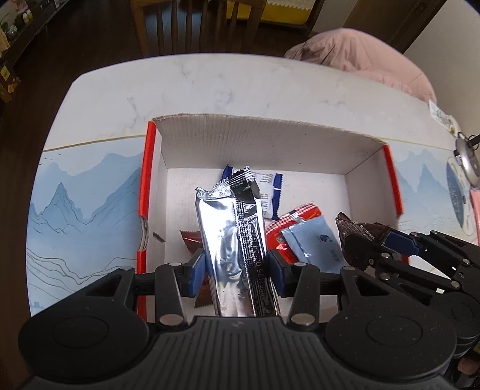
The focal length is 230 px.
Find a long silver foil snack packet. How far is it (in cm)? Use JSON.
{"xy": [229, 211], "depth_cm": 15.0}
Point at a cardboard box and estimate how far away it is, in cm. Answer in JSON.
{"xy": [339, 169], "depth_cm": 31.7}
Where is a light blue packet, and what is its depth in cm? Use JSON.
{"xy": [312, 241], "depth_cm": 24.9}
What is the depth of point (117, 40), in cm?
131.6
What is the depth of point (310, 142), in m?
0.25
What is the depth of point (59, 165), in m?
0.27
